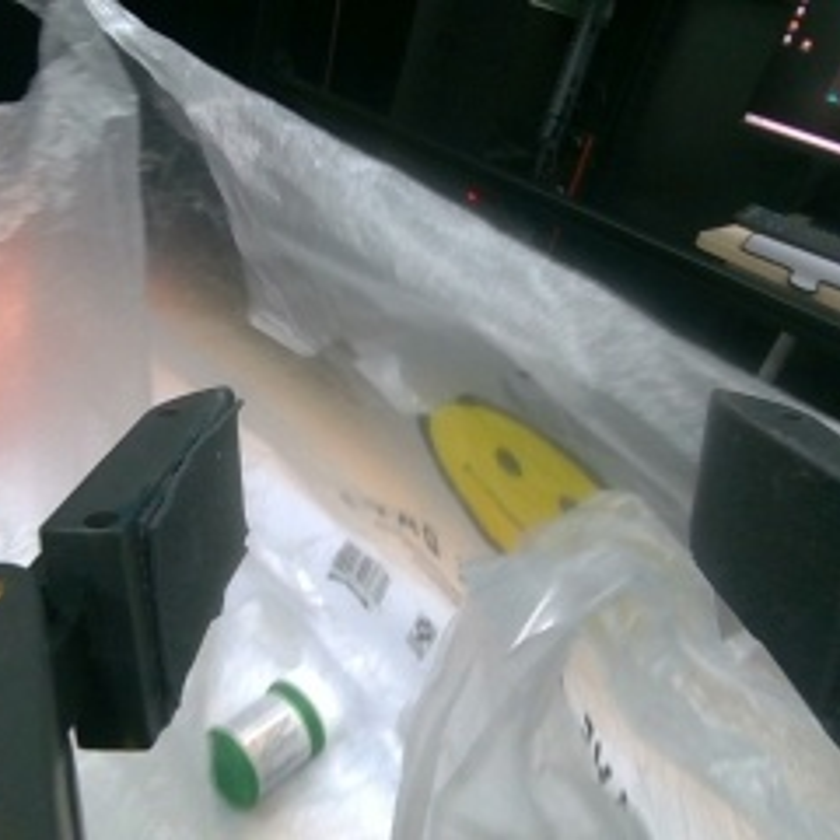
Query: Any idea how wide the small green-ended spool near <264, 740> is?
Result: about 3.7 centimetres
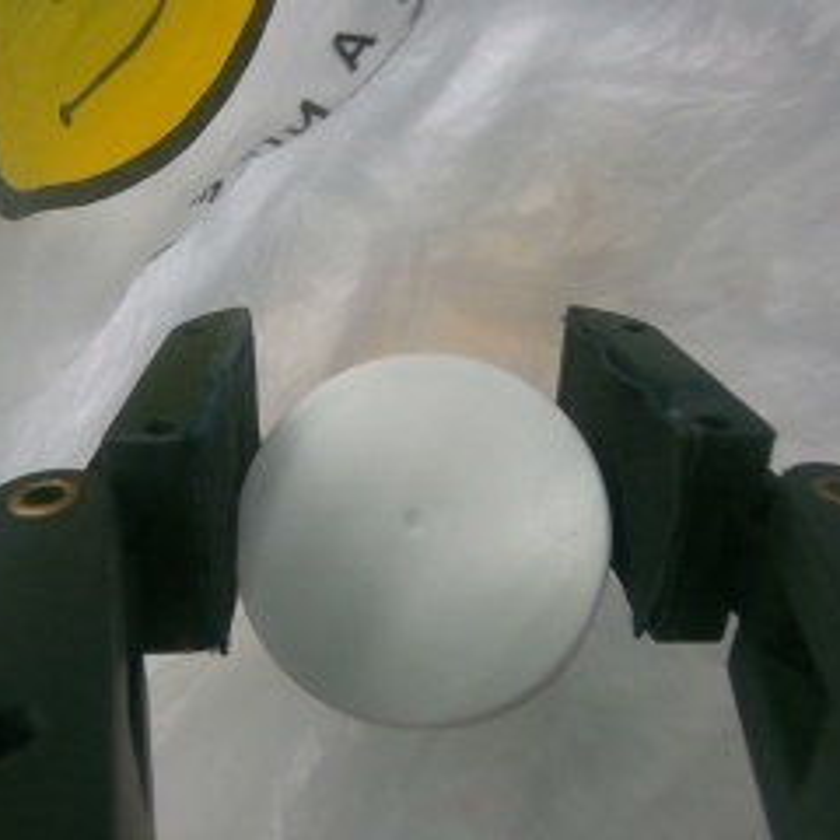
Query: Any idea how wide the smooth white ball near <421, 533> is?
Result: about 4.5 centimetres
